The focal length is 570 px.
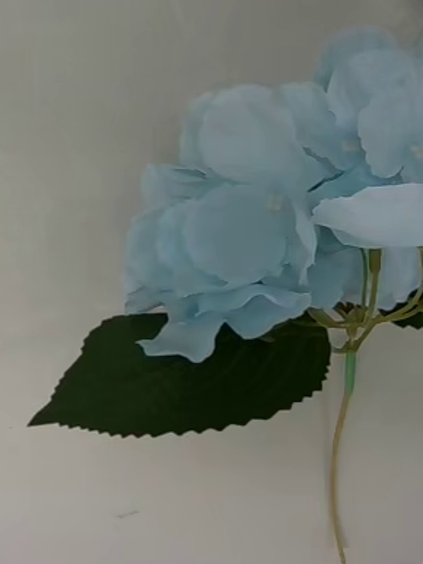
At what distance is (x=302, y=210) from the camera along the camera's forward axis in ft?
0.54

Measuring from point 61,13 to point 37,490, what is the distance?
238 millimetres

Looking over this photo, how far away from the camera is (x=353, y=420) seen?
29.7cm

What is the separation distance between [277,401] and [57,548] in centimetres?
22.2

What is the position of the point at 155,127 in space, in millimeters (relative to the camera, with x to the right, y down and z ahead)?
(-21, -57, 211)

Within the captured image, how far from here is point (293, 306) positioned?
0.17 meters

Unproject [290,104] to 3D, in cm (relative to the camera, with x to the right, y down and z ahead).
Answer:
(2.6, -5.8, 18.7)

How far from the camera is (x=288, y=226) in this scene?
0.561 feet

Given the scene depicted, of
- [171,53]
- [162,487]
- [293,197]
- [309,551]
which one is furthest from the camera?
[309,551]

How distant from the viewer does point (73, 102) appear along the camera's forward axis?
0.667 ft

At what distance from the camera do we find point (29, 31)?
19.0 cm

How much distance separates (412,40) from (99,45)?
0.11 m

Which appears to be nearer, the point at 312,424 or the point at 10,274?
the point at 10,274

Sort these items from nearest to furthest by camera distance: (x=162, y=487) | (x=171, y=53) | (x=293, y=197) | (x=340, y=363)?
(x=293, y=197)
(x=171, y=53)
(x=340, y=363)
(x=162, y=487)

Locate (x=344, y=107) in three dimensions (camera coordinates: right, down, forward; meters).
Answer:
(0.046, -0.061, 0.203)

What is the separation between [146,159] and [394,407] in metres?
0.18

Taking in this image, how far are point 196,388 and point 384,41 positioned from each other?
0.14 m

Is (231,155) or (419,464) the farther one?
(419,464)

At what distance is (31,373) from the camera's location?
263 mm

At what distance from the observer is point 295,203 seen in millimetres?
166

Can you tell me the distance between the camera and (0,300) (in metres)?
0.24

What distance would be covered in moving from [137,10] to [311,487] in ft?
0.84

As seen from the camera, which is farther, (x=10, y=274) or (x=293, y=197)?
(x=10, y=274)
